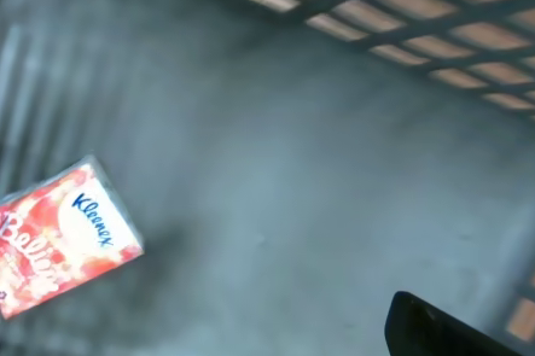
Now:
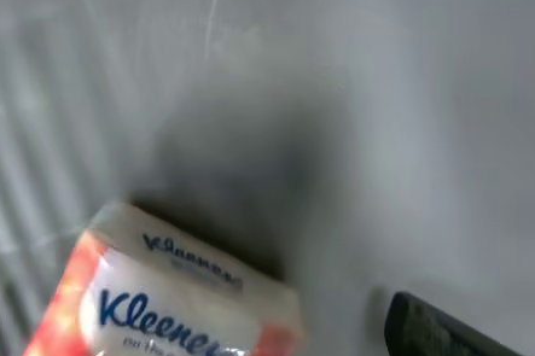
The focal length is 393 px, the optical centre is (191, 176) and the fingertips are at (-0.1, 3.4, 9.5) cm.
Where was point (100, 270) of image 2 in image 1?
[86, 184]
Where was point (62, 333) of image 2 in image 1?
[51, 200]
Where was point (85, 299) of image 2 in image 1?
[71, 192]
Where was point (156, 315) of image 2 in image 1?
[96, 214]
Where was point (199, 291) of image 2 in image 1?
[118, 215]
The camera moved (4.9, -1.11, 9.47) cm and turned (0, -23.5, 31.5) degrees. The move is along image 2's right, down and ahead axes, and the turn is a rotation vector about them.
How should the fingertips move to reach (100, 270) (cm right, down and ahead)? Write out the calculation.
Match in image 1: (86, 184)
Lens distortion: small
With the camera's turn undone = (86, 184) rotated by (0, 23.5, -31.5) degrees = (261, 193)
Parallax in x = 261 - 100 = 161 px
Pixels from centre = 261 - 191 = 70 px
Depth = (focal length * move right - pixels from centre * move ahead) / parallax = (393 * 4.9 - 70 * 9.47) / 161 = (1925.7 - 662.9) / 161 = 1262.8 / 161 = 7.8 cm
Right of the camera = (x - centre x) * depth / focal length = (100 - 191) * 7.8 / 393 = -1.8 cm
Down from the camera = (y - centre y) * depth / focal length = (270 - 176) * 7.8 / 393 = 1.9 cm
Offset = (right, down, depth) - fingertips = (-1.8, 1.9, 7.8) - (-0.1, 3.4, 9.5) = (-1.7, -1.5, -1.7) cm
Between the fingers? no
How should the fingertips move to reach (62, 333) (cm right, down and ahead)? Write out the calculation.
Match in image 1: (51, 200)
Lens distortion: small
With the camera's turn undone = (51, 200) rotated by (0, 23.5, -31.5) degrees = (241, 223)
Parallax in x = 241 - 62 = 179 px
Pixels from centre = 241 - 191 = 50 px
Depth = (focal length * move right - pixels from centre * move ahead) / parallax = (393 * 4.9 - 50 * 9.47) / 179 = (1925.7 - 473.5) / 179 = 1452.2 / 179 = 8.1 cm
Right of the camera = (x - centre x) * depth / focal length = (62 - 191) * 8.1 / 393 = -2.7 cm
Down from the camera = (y - centre y) * depth / focal length = (333 - 176) * 8.1 / 393 = 3.2 cm
Offset = (right, down, depth) - fingertips = (-2.7, 3.2, 8.1) - (-0.1, 3.4, 9.5) = (-2.6, -0.2, -1.4) cm
Between the fingers? maybe
